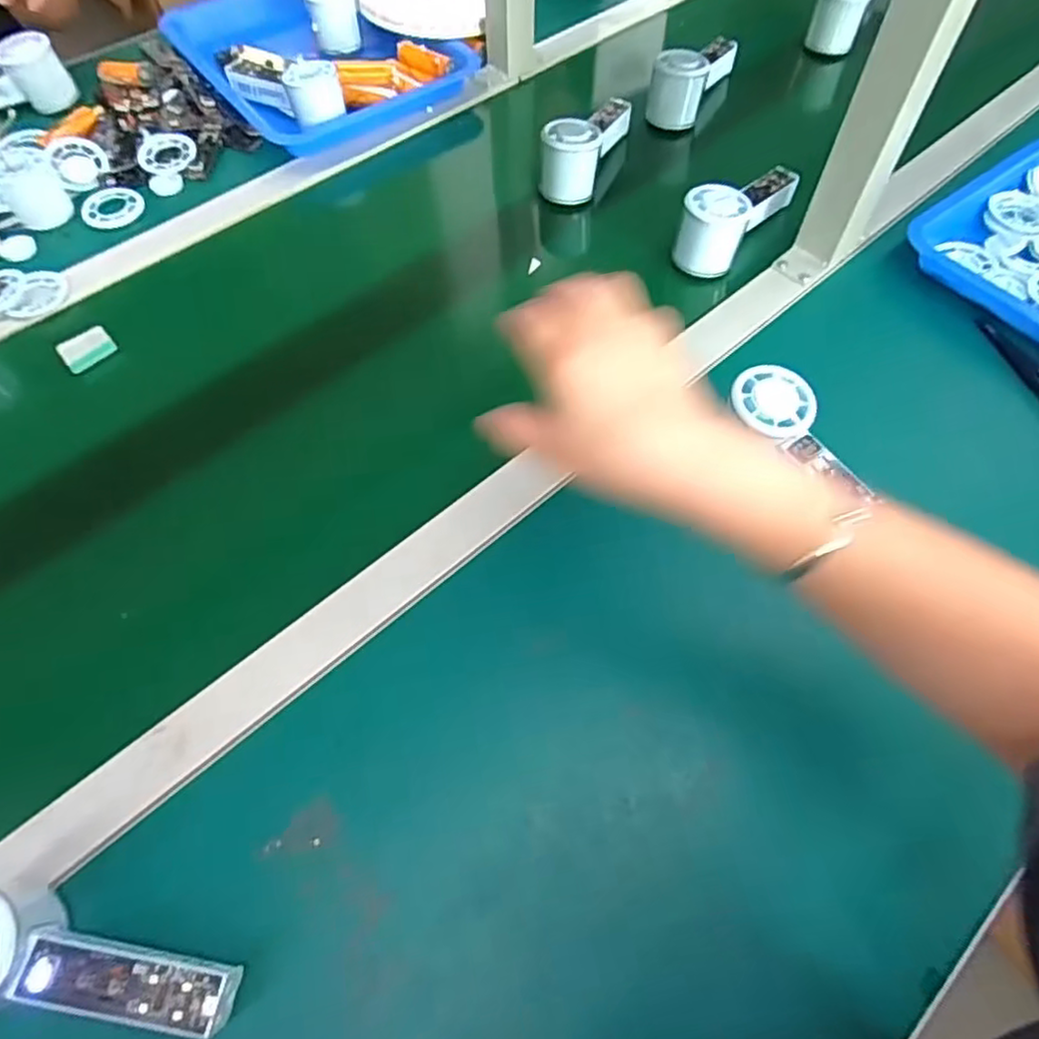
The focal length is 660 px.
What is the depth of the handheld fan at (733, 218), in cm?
59.8
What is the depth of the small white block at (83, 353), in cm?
55.6
